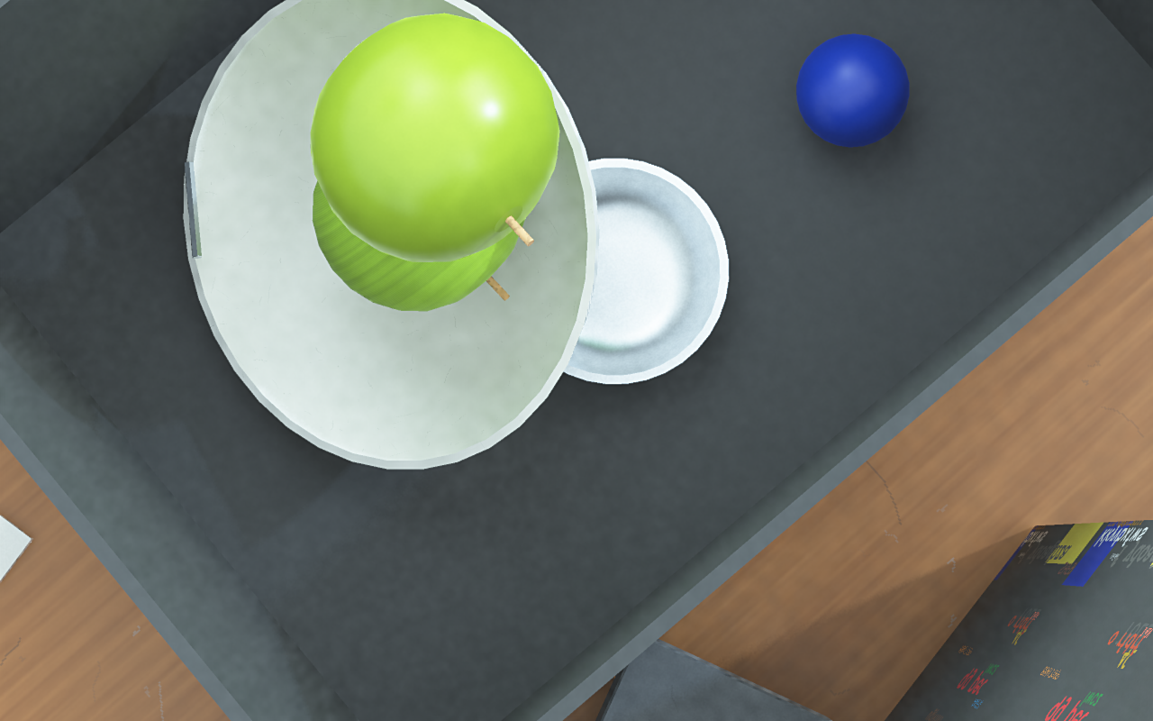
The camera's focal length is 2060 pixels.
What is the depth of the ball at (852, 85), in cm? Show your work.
Physical size ≈ 3.9 cm
Edges: (852, 34), (852, 146)
Size in pixels = 146 - 34 = 112 px
Distance = focal length · physical size / size in pixels = 2060 · 3.9 / 112 = 71.7 cm
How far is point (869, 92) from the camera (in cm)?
71.2
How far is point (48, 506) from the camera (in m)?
0.74
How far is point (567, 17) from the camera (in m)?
0.75
